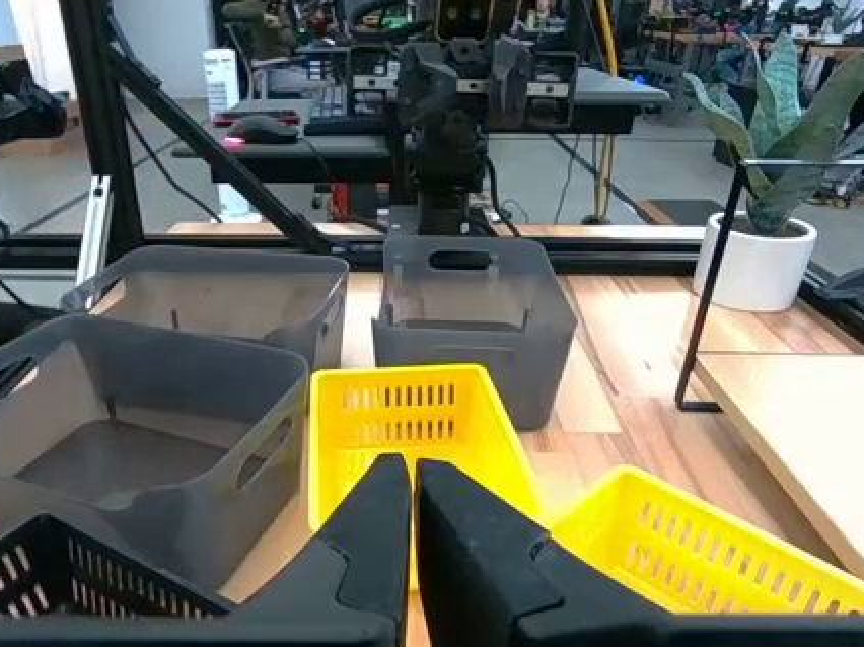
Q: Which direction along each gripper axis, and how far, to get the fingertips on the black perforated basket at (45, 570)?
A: left 0.158 metres; down 0.145 metres; forward 0.161 metres
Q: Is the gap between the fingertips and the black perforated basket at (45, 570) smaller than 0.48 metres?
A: yes
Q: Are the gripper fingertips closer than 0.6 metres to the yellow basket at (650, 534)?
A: yes
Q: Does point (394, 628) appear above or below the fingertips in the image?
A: below
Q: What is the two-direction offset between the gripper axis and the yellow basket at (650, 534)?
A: right 0.140 metres; down 0.144 metres
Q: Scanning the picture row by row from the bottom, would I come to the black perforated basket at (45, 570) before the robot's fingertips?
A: yes
